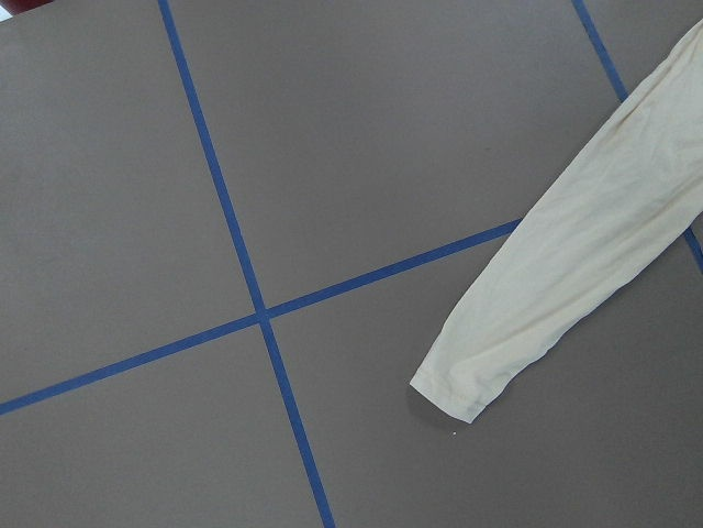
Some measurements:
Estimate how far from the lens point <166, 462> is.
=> It's about 469 millimetres away.
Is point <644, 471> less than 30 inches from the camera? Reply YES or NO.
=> YES
